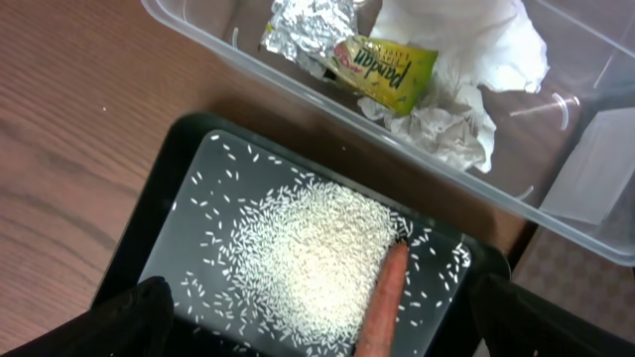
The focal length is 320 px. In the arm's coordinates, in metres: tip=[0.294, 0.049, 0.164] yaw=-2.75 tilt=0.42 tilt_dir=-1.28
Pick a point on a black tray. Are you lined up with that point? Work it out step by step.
Black tray: pixel (160, 251)
Spot straight below the gripper: (309, 213)
Error right in the picture ≈ -0.123 m
Error up in the picture ≈ -0.033 m
Picture right, in the arm's axes = (cos(yaw), sin(yaw)) = (cos(-2.75), sin(-2.75)) = (-0.924, -0.382)
Picture up, in the arm's axes = (-sin(yaw), cos(yaw)) = (0.382, -0.924)
Move = error right * picture right + error up * picture up = -0.123 * (-0.924, -0.382) + (-0.033) * (0.382, -0.924) = (0.101, 0.077) m
New position = tip + move = (0.294, 0.049) + (0.101, 0.077) = (0.395, 0.126) m
Distance to move = sqrt(0.101^2 + 0.077^2) = 0.127 m
Lined up (within 0.02 m)? 0.127 >= 0.02, so no
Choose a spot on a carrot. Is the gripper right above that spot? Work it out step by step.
Carrot: pixel (393, 268)
Spot straight below the gripper: (309, 213)
Error right in the picture ≈ 0.065 m
Error up in the picture ≈ -0.041 m
Picture right, in the arm's axes = (cos(yaw), sin(yaw)) = (cos(-2.75), sin(-2.75)) = (-0.924, -0.382)
Picture up, in the arm's axes = (-sin(yaw), cos(yaw)) = (0.382, -0.924)
Move = error right * picture right + error up * picture up = 0.065 * (-0.924, -0.382) + (-0.041) * (0.382, -0.924) = (-0.076, 0.013) m
New position = tip + move = (0.294, 0.049) + (-0.076, 0.013) = (0.218, 0.062) m
Distance to move = sqrt((-0.076)^2 + 0.013^2) = 0.077 m
Lined up (within 0.02 m)? 0.077 >= 0.02, so no
